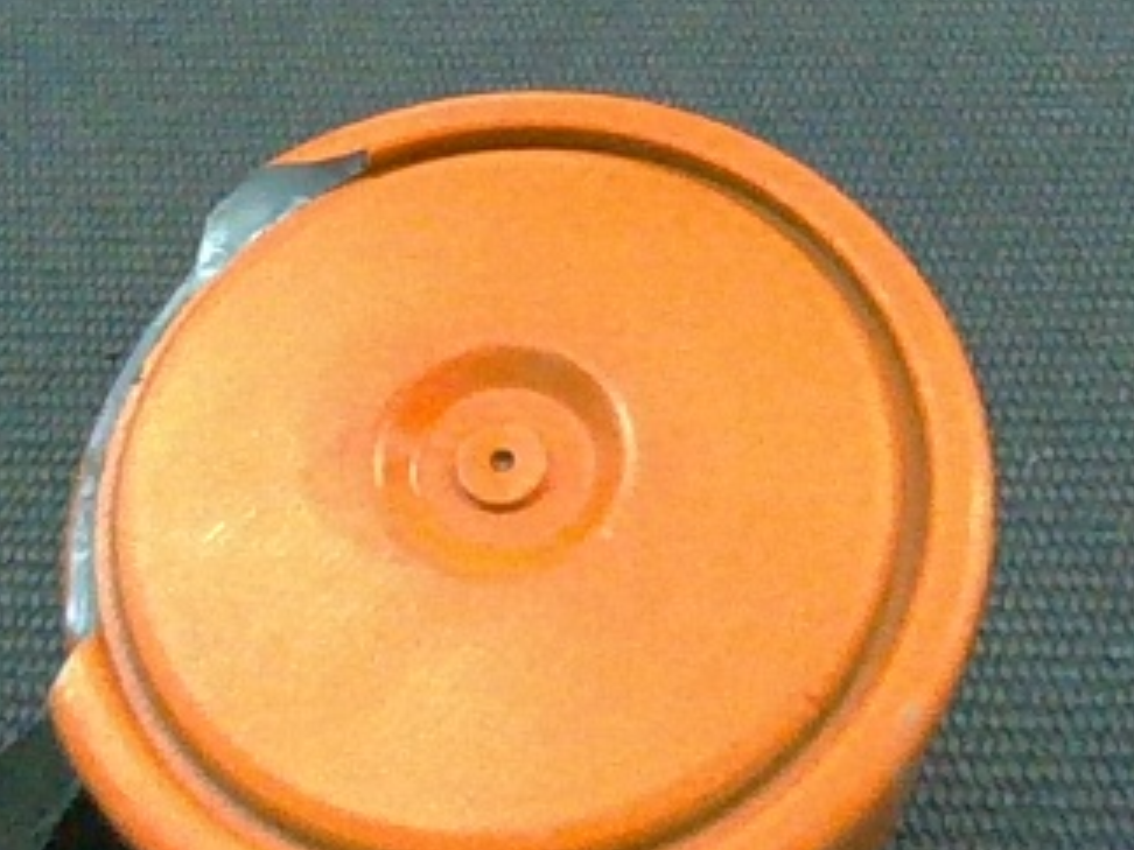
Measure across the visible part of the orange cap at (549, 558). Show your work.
Physical span ≈ 4.3 cm
Opposite edges: (141, 354), (923, 745)
Span in pixels = √((923 − 141)² + (745 − 354)²) = 874 px
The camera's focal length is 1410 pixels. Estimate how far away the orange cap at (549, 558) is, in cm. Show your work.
Depth = focal length × physical span / span in pixels = 1410 × 4.3 / 874 = 6.9 cm
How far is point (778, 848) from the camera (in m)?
0.06
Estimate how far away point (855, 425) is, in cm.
6.7
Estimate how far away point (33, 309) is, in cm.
16.9
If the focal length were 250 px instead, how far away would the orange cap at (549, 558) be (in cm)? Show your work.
Depth = focal length × physical span / span in pixels = 250 × 4.3 / 874 = 1.2 cm
